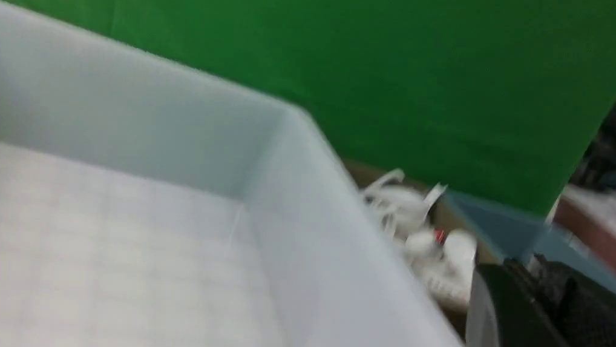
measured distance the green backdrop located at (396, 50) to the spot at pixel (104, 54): 14.1 inches
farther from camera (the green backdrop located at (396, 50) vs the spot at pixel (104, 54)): the green backdrop located at (396, 50)
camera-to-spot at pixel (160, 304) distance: 18.7 inches
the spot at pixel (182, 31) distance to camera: 25.8 inches
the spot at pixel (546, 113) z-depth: 31.7 inches
